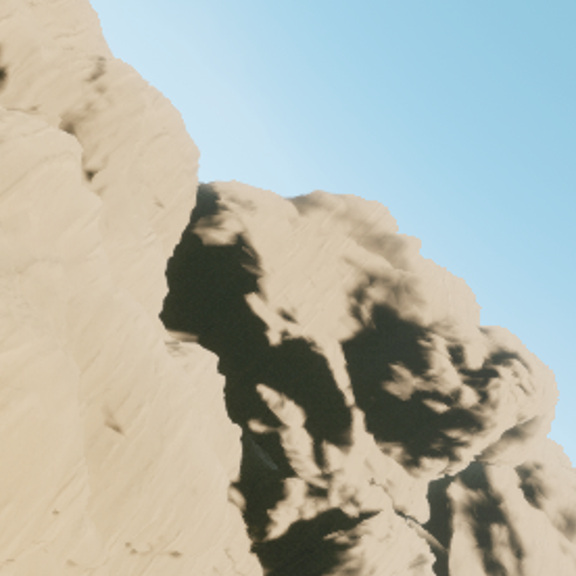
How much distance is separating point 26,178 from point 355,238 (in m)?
56.5

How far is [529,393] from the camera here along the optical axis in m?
65.8

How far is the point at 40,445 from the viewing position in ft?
48.4

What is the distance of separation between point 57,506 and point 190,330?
45287 mm

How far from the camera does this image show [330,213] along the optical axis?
246 feet

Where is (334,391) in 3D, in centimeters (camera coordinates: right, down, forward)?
(412, 974, 6144)

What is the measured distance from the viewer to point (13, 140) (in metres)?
20.9

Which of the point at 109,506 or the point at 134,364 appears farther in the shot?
the point at 134,364

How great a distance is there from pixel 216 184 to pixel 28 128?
46.4m

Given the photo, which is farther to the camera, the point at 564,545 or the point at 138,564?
the point at 564,545

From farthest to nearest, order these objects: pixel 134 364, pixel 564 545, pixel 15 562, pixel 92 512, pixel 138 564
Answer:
pixel 564 545 > pixel 138 564 > pixel 134 364 > pixel 92 512 > pixel 15 562

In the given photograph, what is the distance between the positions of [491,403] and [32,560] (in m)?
52.1

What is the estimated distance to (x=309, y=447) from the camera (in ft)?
191

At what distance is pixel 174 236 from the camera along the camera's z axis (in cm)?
5832

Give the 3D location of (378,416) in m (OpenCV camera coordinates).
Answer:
(8.18, 12.13, 62.10)

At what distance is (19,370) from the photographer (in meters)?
15.0

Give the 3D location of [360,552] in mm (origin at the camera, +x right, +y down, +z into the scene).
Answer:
(5851, 21977, 54139)

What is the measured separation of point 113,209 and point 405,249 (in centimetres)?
4244

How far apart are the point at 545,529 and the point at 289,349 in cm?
4269

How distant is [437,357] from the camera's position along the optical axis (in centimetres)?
6409

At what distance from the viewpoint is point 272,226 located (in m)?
65.5

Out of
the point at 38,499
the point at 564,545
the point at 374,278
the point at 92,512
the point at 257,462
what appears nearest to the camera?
the point at 38,499

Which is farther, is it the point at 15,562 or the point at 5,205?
the point at 5,205
